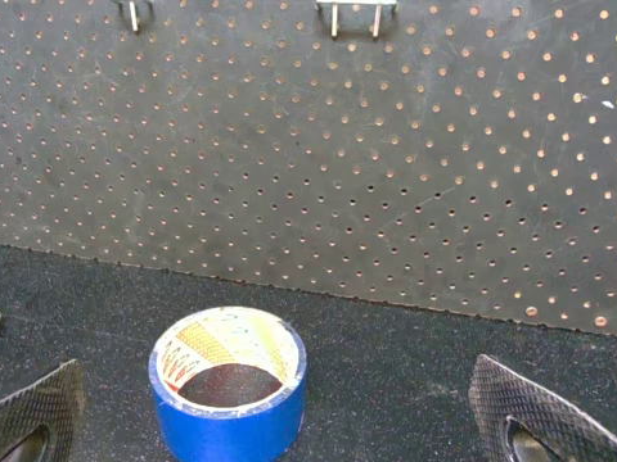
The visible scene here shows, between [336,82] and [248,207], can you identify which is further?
[248,207]

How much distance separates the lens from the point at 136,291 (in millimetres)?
369

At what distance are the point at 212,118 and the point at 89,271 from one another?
195 mm

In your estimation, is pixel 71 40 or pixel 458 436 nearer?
pixel 458 436

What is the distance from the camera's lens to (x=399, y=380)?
301 mm

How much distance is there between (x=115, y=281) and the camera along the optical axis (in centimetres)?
38.0

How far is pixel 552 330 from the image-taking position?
1.173 ft

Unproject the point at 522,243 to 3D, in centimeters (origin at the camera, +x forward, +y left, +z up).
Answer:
(33.5, -16.4, -0.9)

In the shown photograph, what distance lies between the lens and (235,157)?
13.59 inches

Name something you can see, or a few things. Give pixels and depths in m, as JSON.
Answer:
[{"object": "blue tape roll", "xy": [229, 383], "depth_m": 0.288}]

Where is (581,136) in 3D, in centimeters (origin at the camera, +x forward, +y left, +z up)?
(30.0, -18.6, 6.4)

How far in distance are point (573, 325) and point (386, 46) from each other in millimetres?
267

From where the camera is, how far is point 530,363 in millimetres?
323

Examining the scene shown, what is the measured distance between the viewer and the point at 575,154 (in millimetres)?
305

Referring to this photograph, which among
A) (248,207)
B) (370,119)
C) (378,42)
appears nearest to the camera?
(378,42)

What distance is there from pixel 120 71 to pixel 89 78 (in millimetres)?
31

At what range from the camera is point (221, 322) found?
0.276m

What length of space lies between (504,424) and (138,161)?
347 millimetres
